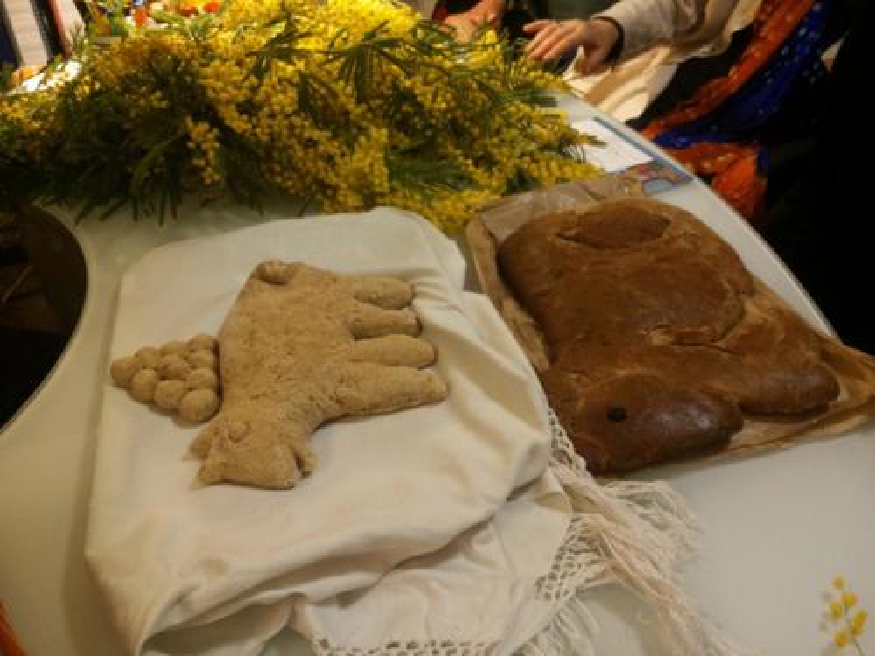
Prompt: For a two-finger grasp, how wide is the dark brown bread loaf? Roughly is fine. Don't use digits.
Response: Twenty-five centimetres

Prompt: Checking: how far is the light bread dough sculpture at (308, 368) from my camera right now? Roughly is fine. Don't use digits.
Response: Ninety-seven centimetres

